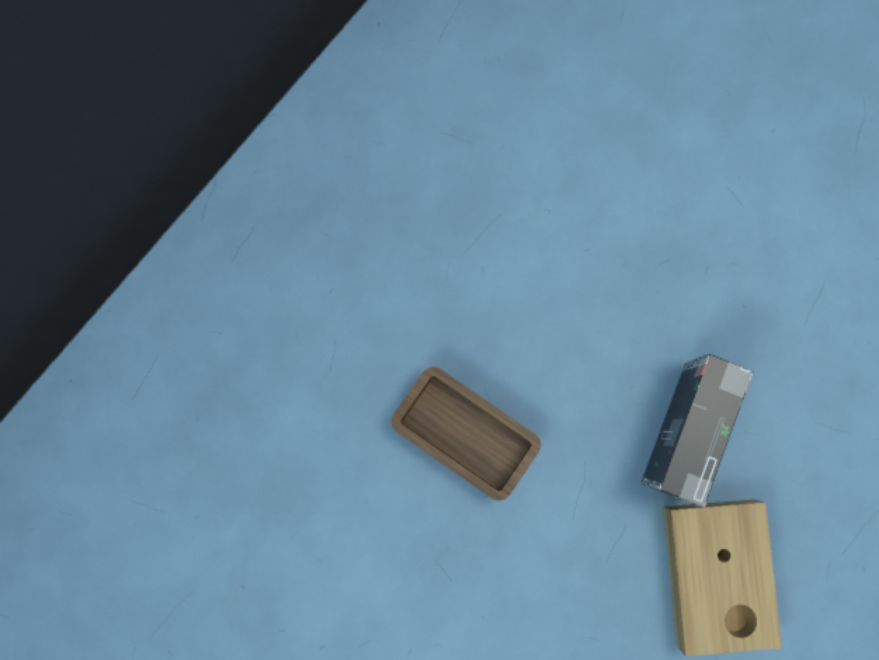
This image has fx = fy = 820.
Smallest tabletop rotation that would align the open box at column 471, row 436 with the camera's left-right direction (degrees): 35
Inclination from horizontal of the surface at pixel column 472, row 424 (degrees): 0
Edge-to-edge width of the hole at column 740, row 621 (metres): 0.022
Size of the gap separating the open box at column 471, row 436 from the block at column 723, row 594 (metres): 0.100
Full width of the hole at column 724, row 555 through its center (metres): 0.009
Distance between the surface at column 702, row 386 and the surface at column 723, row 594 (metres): 0.149
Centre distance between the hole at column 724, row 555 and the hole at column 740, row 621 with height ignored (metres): 0.045
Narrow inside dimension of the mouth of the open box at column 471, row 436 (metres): 0.041
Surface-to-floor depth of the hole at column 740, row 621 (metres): 0.020
